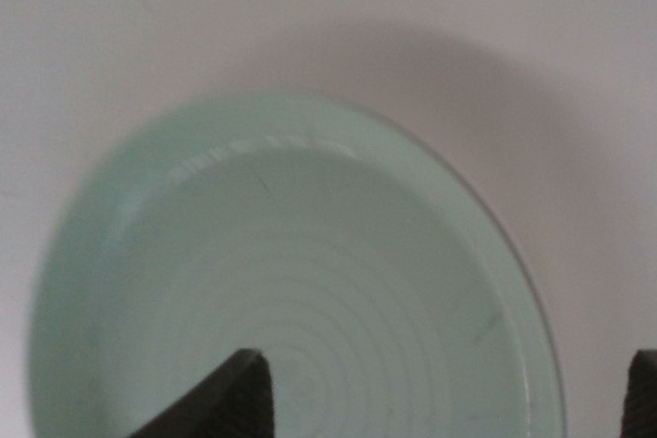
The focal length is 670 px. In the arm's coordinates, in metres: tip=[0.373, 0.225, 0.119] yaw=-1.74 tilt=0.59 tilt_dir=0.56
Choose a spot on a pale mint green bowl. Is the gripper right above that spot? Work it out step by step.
Pale mint green bowl: pixel (273, 232)
Spot straight below the gripper: (559, 343)
Gap right in the picture ≈ -0.088 m
Gap up in the picture ≈ 0.034 m
Picture right, in the arm's axes = (cos(yaw), sin(yaw)) = (cos(-1.74), sin(-1.74)) = (-0.168, -0.986)
Picture up, in the arm's axes = (-sin(yaw), cos(yaw)) = (0.986, -0.168)
Move = gap right · picture right + gap up · picture up = -0.088 · (-0.168, -0.986) + 0.034 · (0.986, -0.168) = (0.048, 0.081) m
Goal = tip + move = (0.373, 0.225) + (0.048, 0.081) = (0.421, 0.306) m
Distance to move = √(0.048² + 0.081²) = 0.094 m
Lined up (within 0.02 m)? 0.094 ≥ 0.02, so no
